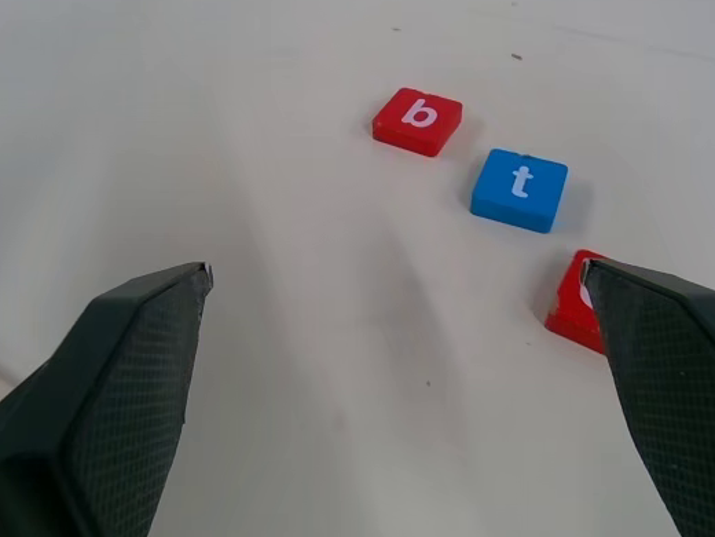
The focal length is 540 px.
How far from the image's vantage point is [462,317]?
0.18m

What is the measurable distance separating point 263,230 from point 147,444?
0.470 feet

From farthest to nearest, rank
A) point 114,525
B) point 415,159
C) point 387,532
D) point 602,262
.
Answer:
1. point 415,159
2. point 387,532
3. point 602,262
4. point 114,525

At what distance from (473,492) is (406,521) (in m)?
0.02

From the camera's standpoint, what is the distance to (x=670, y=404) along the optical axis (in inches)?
2.96

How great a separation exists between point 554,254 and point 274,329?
104 millimetres

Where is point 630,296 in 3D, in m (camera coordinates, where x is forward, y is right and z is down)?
(0.087, 0.044, 0.005)

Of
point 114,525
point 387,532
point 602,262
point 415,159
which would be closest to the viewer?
point 114,525

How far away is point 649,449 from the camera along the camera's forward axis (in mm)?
81

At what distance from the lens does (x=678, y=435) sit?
7.4 cm

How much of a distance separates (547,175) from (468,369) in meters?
0.08

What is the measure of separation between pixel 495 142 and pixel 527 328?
9.1cm

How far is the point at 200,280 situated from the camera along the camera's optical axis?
0.328 ft

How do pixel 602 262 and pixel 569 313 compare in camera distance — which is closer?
pixel 602 262

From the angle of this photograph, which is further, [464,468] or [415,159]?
[415,159]

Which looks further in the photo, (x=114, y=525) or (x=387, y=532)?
(x=387, y=532)

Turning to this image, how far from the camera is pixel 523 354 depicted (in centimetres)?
17.4

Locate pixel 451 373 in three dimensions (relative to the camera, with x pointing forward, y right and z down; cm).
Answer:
(17.1, 3.0, 3.3)

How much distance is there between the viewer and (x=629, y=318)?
0.287ft

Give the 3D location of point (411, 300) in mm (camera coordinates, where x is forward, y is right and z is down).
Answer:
(189, 19, 11)

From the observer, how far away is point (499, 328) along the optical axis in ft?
0.59

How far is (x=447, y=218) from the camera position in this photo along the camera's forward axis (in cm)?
21.0

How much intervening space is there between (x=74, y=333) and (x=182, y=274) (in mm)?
25
